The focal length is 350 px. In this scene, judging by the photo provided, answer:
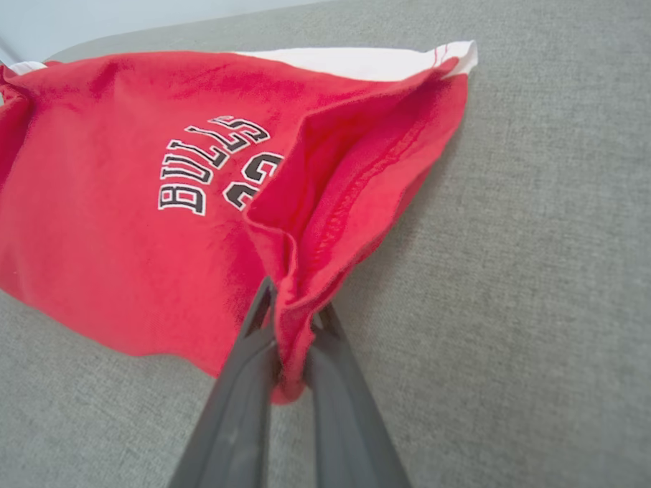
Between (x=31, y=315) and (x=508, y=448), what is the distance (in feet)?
0.674

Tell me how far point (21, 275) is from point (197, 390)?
0.336 feet

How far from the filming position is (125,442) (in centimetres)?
11.9

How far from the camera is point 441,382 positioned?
101mm

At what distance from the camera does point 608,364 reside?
93 mm

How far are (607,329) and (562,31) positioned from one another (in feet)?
0.462

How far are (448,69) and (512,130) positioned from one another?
36 mm

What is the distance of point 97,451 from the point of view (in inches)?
4.75

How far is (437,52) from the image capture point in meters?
0.154

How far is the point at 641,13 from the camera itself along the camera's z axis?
0.158 metres

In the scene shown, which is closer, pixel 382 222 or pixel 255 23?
pixel 382 222

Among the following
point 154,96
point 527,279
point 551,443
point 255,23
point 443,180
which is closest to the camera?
point 551,443

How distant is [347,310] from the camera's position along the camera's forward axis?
0.386ft

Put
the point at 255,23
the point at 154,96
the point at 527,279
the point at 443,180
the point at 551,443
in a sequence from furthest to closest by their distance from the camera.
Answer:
the point at 255,23, the point at 154,96, the point at 443,180, the point at 527,279, the point at 551,443

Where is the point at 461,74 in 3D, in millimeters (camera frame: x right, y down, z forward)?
(56, -70, 147)

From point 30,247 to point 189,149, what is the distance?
88mm

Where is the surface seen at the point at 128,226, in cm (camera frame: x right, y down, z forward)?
(-7.9, -0.7, 13.7)

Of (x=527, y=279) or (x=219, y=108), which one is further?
(x=219, y=108)

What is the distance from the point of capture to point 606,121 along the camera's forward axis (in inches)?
5.09

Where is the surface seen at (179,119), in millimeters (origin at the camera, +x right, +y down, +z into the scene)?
(-67, -57, 156)

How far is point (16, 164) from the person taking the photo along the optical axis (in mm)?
174

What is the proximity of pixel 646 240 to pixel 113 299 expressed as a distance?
0.178 meters

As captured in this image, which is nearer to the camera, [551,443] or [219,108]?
[551,443]
